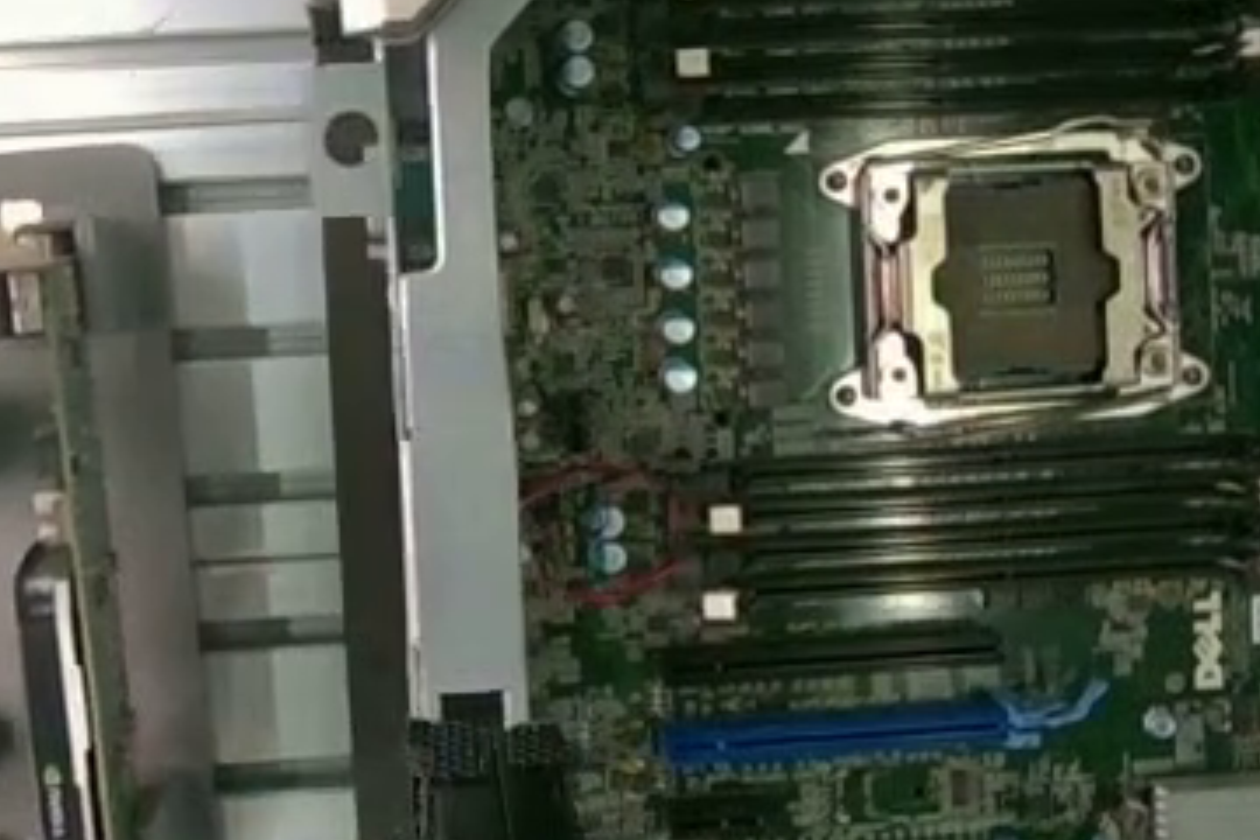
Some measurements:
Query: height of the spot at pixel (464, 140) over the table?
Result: 14.7 cm
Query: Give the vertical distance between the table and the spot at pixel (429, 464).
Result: 16.2 cm
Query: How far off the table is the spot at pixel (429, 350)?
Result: 15.1 cm
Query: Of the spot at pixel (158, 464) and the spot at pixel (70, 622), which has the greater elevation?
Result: the spot at pixel (70, 622)
